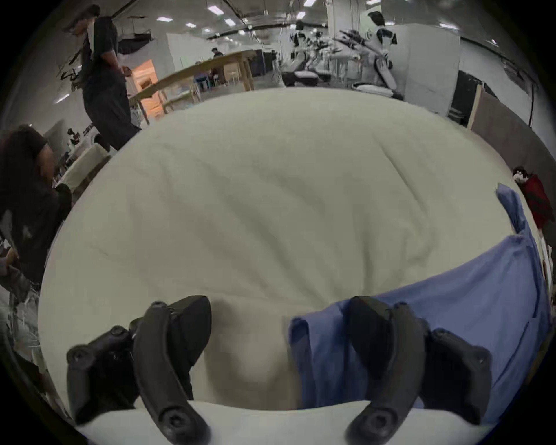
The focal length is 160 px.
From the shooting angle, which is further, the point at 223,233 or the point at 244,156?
the point at 244,156

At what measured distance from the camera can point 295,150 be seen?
0.20 m

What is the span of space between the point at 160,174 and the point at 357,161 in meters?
0.29

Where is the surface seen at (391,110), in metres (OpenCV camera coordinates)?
(0.353, -0.351, 0.352)

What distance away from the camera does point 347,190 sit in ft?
0.51

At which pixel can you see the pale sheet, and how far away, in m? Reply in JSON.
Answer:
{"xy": [271, 195], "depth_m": 0.157}

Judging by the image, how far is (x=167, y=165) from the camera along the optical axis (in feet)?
0.76

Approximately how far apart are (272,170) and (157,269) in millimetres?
157

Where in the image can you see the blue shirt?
(469,310)

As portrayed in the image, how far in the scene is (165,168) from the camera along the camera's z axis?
0.743 feet

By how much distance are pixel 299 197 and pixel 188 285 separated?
0.12 meters

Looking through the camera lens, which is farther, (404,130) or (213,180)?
(404,130)

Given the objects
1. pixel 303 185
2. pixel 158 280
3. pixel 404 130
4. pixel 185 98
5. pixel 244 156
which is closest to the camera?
pixel 158 280

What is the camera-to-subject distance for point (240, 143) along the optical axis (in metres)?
0.23

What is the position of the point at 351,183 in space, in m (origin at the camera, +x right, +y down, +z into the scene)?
(0.077, -0.042, 0.160)

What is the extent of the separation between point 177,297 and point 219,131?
30.3 cm

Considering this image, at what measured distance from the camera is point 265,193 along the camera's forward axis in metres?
0.16

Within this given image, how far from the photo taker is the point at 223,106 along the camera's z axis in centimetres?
43.8

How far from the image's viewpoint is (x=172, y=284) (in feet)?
0.36
